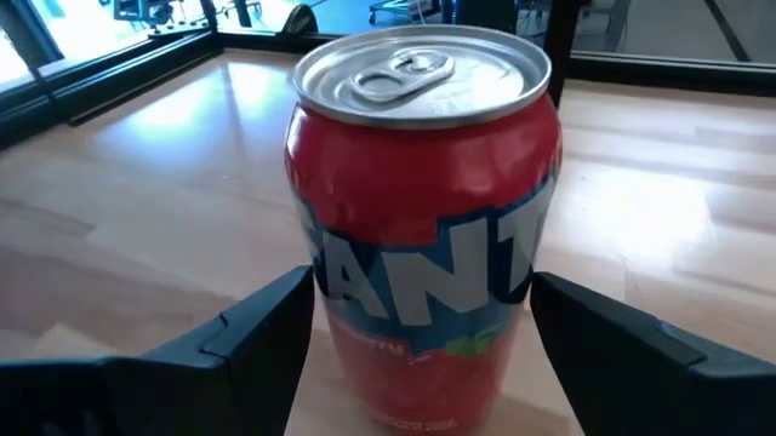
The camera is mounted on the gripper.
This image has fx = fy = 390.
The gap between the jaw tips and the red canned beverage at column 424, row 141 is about 0.051 m.
